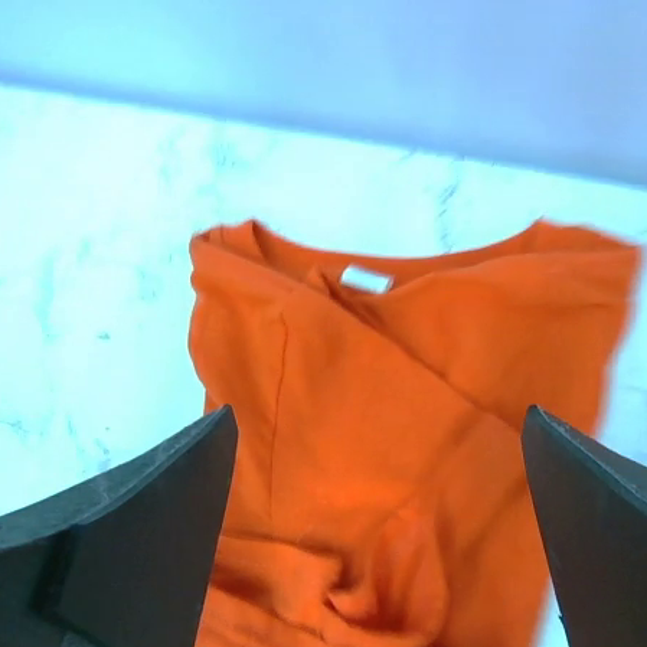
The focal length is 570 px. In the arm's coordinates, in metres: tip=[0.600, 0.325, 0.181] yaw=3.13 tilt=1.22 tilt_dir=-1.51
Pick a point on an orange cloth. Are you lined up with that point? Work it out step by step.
Orange cloth: pixel (379, 562)
Where the gripper would land if it went straight down: (435, 482)
Offset right in the image ≈ -0.027 m
Offset up in the image ≈ -0.036 m
Image right, in the arm's axes = (cos(yaw), sin(yaw)) = (cos(3.13), sin(3.13)) = (-1.000, 0.012)
Image up, in the arm's axes = (-sin(yaw), cos(yaw)) = (-0.012, -1.000)
Move = offset right * image right + offset up * image up = -0.027 * (-1.000, 0.012) + (-0.036) * (-0.012, -1.000) = (0.027, 0.036) m
New position = tip + move = (0.600, 0.325) + (0.027, 0.036) = (0.627, 0.361) m
Length of the move = sqrt(0.027^2 + 0.036^2) = 0.045 m
Lined up (within 0.02 m)? 0.045 >= 0.02, so no
